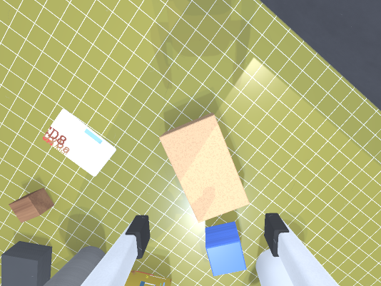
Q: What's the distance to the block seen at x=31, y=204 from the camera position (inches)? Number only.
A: 11.2
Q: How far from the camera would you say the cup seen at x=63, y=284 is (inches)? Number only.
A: 10.0
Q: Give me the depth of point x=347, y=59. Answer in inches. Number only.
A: 14.0
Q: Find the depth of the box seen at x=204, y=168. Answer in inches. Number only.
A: 9.7
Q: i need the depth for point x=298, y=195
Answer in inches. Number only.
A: 11.5
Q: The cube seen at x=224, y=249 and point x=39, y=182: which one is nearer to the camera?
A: cube seen at x=224, y=249
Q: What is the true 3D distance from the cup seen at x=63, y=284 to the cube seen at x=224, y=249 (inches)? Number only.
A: 7.7
